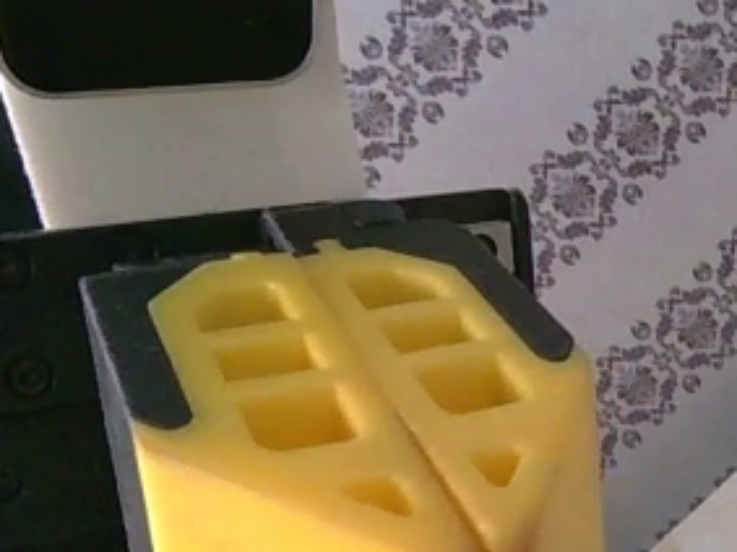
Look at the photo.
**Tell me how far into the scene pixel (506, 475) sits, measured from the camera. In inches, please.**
Looks like 4 inches.

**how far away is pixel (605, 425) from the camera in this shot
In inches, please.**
It's roughly 29 inches from the lens.

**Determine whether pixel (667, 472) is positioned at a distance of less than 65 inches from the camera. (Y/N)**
Y.

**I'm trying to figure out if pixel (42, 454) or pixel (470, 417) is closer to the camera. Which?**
Should be pixel (470, 417).

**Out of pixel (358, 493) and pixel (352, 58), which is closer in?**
Pixel (358, 493) is closest.

